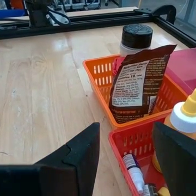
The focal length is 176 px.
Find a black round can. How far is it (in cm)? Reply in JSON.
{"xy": [136, 37], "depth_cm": 24.4}
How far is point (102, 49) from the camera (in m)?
0.448
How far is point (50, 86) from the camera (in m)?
0.335
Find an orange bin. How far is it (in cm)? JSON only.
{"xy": [103, 81], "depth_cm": 32.7}
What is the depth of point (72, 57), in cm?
41.7
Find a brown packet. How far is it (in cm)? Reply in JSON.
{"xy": [139, 83], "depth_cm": 21.4}
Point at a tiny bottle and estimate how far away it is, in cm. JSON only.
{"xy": [134, 168], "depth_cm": 19.3}
